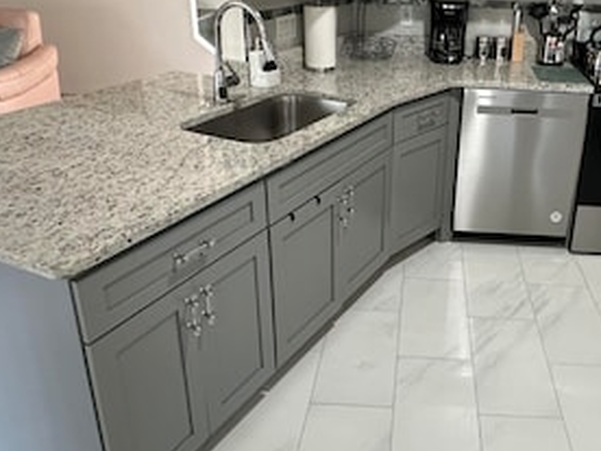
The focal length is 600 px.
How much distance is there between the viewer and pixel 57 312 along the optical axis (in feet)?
4.87

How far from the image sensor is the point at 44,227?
4.84 feet

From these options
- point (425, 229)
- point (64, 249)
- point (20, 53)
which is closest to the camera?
point (64, 249)

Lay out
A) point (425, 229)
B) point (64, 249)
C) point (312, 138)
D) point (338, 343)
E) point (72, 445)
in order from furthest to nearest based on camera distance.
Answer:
point (425, 229), point (338, 343), point (312, 138), point (72, 445), point (64, 249)

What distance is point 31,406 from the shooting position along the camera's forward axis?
1.73m

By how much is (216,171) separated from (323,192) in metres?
0.55

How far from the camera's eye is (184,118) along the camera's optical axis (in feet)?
7.33

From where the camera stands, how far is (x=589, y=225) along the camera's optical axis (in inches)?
114

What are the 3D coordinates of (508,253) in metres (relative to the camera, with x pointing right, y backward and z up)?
(1.12, -3.05, -0.15)

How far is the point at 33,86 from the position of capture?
455 cm

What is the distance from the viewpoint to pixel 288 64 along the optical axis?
2955mm

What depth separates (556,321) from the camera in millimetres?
2494

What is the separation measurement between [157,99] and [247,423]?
126 centimetres

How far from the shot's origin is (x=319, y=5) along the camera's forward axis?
2908 mm

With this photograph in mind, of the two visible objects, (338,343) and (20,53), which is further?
(20,53)

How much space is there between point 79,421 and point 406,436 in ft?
3.25

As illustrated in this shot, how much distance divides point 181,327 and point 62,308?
1.13ft

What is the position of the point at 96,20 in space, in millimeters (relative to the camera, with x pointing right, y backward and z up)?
(-1752, -5756, 1859)

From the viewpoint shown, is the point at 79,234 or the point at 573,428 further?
the point at 573,428

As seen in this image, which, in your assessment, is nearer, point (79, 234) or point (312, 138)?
point (79, 234)

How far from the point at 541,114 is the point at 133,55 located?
414 centimetres

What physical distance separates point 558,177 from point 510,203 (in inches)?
10.9

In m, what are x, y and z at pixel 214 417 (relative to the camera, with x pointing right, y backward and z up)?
(-0.24, -1.95, -0.58)
